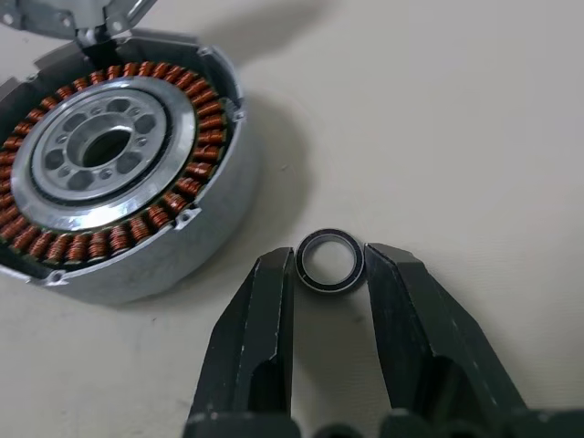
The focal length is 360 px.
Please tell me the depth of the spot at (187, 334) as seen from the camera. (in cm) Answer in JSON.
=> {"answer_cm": 10.8}
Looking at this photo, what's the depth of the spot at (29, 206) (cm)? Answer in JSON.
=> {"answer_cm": 10.5}
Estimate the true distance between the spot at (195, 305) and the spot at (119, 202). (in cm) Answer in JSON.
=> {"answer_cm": 3.8}
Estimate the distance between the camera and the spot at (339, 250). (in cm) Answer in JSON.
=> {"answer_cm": 11.2}
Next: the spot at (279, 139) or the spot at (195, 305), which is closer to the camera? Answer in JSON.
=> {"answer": "spot at (195, 305)"}
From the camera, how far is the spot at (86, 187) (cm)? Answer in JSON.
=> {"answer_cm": 10.6}
